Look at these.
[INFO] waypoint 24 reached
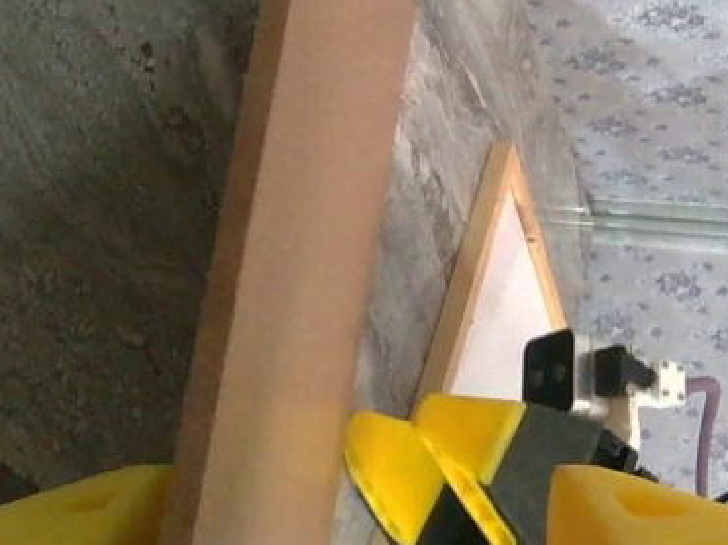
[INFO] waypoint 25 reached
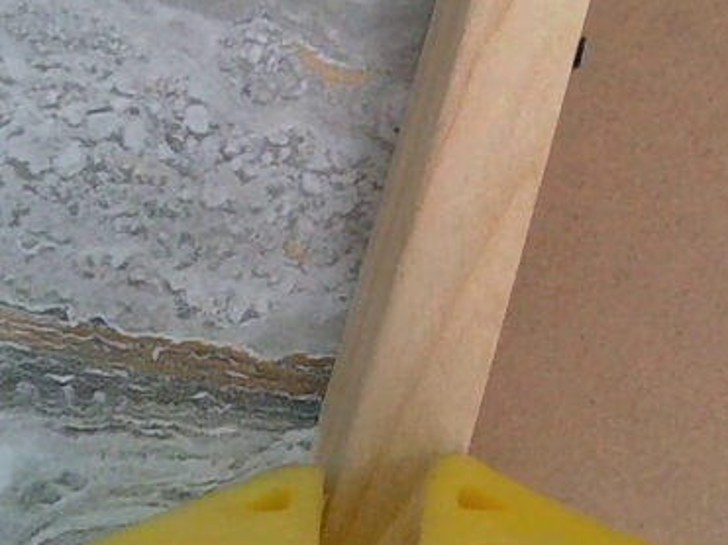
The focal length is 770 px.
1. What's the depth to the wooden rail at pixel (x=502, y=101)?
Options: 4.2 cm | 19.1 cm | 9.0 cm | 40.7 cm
9.0 cm
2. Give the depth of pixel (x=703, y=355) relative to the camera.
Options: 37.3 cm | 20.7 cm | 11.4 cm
11.4 cm
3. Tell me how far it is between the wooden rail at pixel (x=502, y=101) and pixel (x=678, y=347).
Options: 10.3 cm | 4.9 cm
4.9 cm
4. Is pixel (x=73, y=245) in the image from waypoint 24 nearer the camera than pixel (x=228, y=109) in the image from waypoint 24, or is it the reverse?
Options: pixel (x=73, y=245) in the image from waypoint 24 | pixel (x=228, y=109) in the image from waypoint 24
pixel (x=73, y=245) in the image from waypoint 24
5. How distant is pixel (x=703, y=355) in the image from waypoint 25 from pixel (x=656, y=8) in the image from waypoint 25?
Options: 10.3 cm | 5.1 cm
5.1 cm
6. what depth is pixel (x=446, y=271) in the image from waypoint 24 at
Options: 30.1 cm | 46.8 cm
46.8 cm
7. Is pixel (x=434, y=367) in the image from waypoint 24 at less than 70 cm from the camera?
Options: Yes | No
Yes
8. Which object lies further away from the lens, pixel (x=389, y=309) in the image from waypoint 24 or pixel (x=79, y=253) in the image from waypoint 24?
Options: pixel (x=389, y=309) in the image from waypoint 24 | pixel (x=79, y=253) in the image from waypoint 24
pixel (x=389, y=309) in the image from waypoint 24
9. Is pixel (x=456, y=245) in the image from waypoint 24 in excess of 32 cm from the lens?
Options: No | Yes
Yes
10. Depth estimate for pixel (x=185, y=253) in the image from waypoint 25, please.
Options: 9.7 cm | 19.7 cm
9.7 cm
